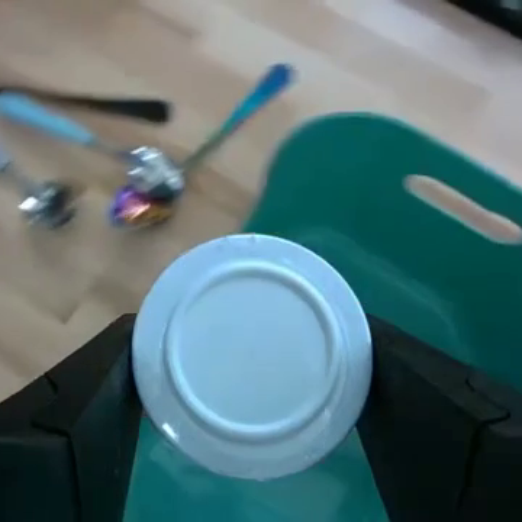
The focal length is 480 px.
the white lid at (253, 361) distance from viewpoint: 9 cm.
grip width for the white lid at (253, 361): 4 cm.
